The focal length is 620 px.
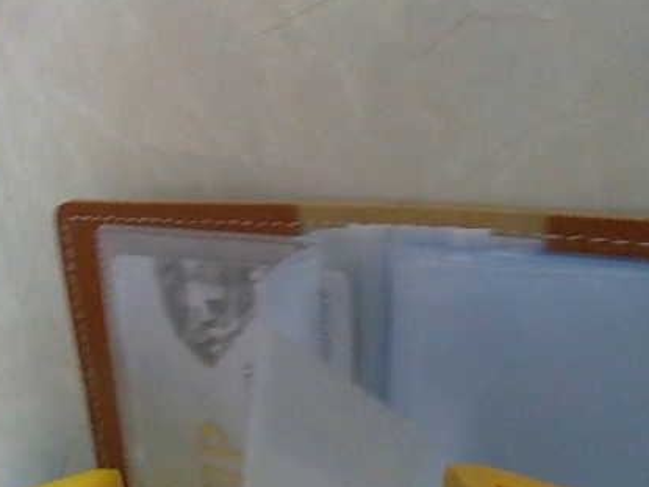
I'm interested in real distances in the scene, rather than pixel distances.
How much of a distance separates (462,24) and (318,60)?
0.086 ft

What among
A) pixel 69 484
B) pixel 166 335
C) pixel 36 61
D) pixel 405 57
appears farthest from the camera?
pixel 36 61

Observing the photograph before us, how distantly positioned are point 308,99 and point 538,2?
0.135 ft

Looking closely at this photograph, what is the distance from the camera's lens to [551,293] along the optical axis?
0.325ft

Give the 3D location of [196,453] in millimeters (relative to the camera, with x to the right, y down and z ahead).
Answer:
(-28, 46, 131)

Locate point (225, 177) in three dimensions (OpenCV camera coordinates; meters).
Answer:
(-0.021, -0.014, 0.128)

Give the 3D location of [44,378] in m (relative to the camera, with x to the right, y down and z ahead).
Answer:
(-0.085, 0.041, 0.177)

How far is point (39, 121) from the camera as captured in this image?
154 mm

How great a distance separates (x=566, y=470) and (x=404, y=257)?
0.144ft

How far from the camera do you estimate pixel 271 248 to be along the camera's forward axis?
0.115 m

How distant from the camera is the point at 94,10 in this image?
13.7 centimetres

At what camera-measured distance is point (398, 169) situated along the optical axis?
0.358 ft

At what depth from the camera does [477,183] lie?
103 millimetres

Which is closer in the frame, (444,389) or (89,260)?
(444,389)

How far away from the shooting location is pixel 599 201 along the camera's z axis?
3.73 inches

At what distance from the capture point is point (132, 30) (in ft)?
0.435

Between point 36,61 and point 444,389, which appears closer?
point 444,389

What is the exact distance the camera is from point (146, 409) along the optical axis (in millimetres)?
137

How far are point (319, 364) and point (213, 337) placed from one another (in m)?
0.024

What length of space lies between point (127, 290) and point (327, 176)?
51 mm

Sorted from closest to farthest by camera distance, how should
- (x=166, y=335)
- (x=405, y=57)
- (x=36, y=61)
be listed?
(x=405, y=57) → (x=166, y=335) → (x=36, y=61)

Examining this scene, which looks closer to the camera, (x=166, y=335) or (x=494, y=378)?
(x=494, y=378)
